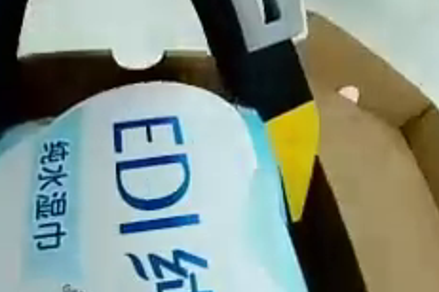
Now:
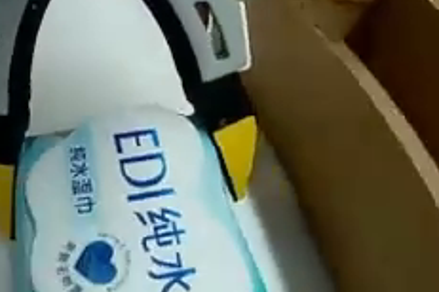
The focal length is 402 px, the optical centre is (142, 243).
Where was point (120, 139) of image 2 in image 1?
moved
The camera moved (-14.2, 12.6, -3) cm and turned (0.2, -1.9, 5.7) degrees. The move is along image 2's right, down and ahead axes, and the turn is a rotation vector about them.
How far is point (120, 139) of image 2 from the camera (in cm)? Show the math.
In image 1: it moved, so can't triangulate
Estimated depth ≈ 15.9 cm
